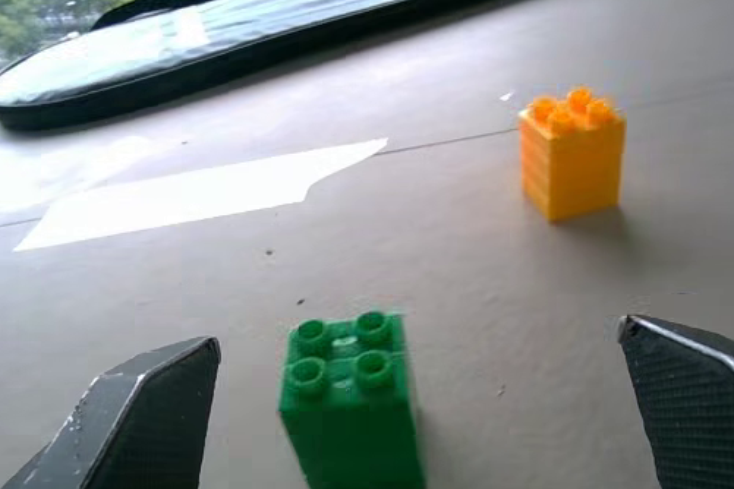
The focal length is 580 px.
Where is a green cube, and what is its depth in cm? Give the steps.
Position in the image: (350, 403)
Opposite edges: (281, 417), (409, 400)
Size in the image = √((409 - 281)² + (417 - 400)²) = 129 px
True size ≈ 2.9 cm
Depth = focal length · true size / size in the image = 580 · 2.9 / 129 = 13.0 cm
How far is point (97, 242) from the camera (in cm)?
29.8
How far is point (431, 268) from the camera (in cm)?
22.3
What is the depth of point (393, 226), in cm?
25.4
